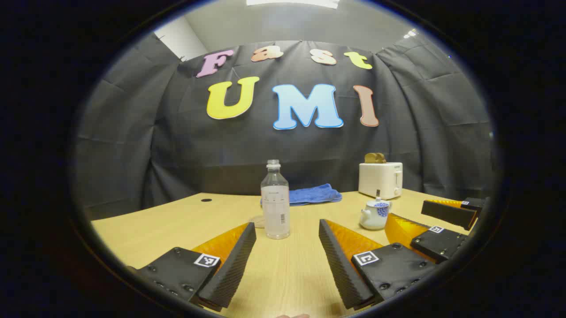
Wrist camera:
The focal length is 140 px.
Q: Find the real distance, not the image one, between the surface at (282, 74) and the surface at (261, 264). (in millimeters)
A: 1028 millimeters.
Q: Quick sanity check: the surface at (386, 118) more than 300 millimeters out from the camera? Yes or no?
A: Yes.
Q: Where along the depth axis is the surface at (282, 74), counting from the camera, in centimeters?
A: 74.9 centimeters.
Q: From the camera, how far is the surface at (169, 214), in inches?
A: 15.2 inches.
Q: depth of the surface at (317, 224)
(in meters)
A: 0.375 meters.
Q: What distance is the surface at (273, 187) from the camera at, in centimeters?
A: 30.4 centimeters.
